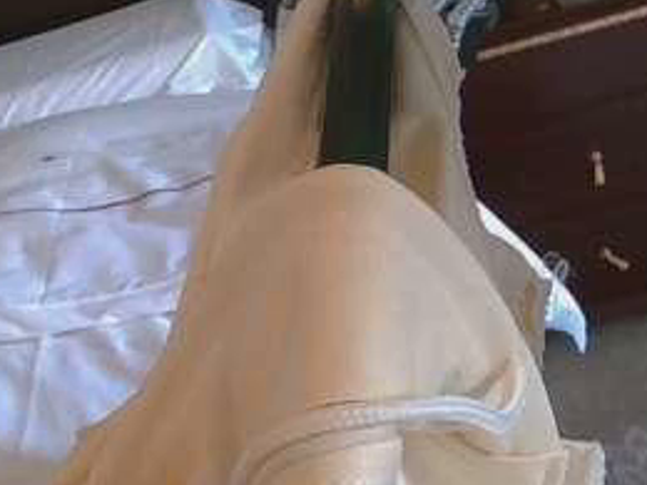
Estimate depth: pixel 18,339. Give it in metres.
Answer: 0.92
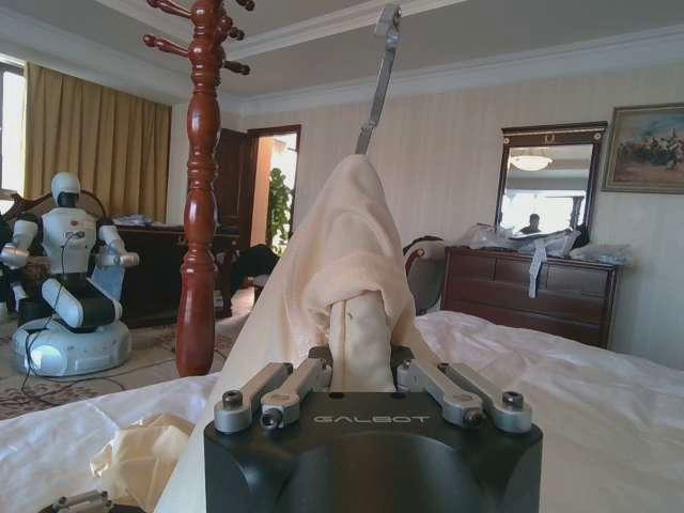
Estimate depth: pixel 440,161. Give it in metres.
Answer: 3.88
